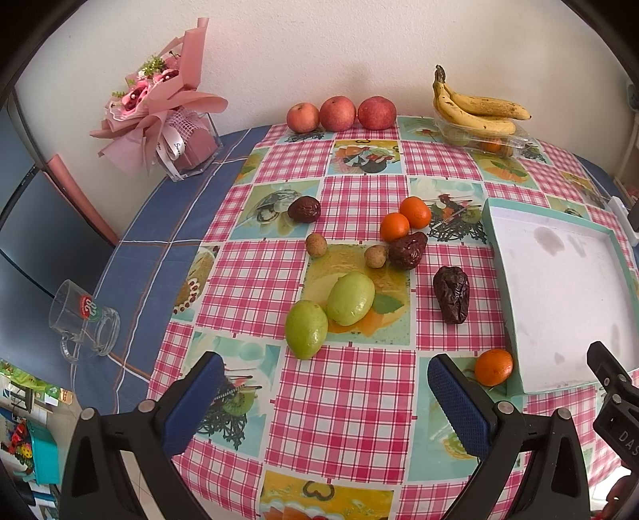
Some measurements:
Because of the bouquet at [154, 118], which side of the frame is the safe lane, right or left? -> right
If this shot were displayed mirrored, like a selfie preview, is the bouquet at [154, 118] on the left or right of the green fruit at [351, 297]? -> right
